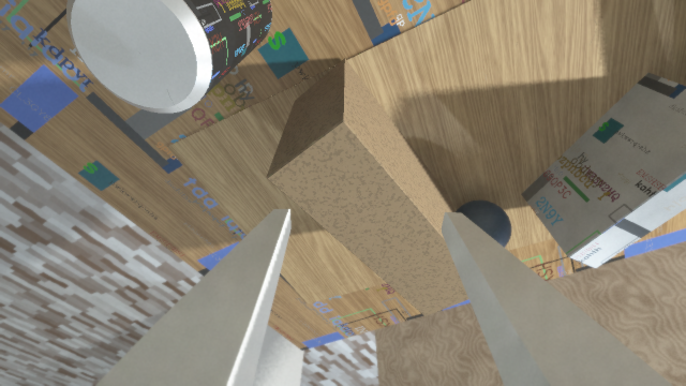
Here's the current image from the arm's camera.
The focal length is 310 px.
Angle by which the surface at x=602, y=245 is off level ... 0°
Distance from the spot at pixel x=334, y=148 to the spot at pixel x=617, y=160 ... 24 centimeters
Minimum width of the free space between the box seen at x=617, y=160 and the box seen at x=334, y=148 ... 7 centimeters
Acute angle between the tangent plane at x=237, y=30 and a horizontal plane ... 90°
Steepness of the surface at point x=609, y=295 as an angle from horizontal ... 90°
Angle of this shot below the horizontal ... 53°
